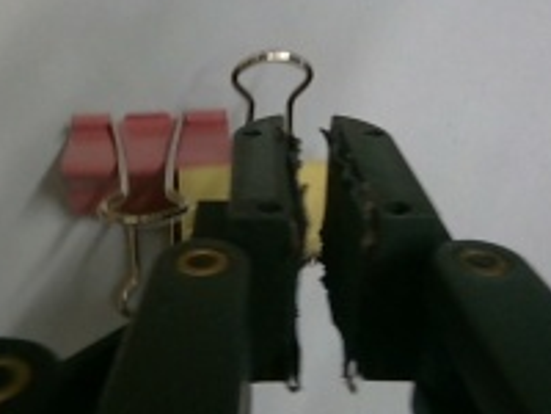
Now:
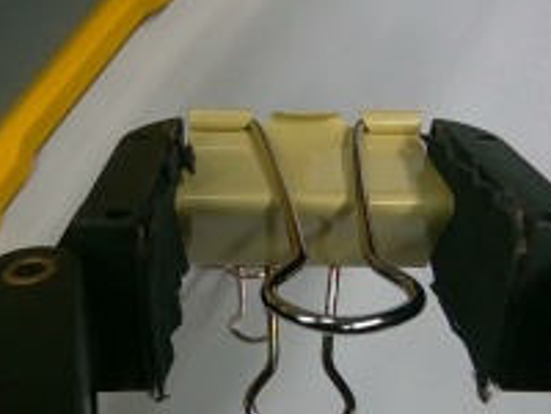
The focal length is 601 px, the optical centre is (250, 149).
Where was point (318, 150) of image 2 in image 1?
moved
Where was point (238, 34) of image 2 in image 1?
out of view
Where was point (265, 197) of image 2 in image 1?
moved
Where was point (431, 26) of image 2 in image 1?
out of view
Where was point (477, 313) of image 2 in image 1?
on the gripper
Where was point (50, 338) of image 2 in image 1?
on the gripper
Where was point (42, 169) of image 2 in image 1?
out of view
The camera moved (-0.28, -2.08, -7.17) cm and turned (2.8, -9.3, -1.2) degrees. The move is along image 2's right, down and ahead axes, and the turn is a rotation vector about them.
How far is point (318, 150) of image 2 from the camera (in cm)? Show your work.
In image 1: it moved, so can't triangulate
Estimated depth ≈ 9.1 cm
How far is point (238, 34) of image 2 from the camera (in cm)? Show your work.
In image 1: out of view, so can't triangulate
Estimated depth ≈ 26.9 cm
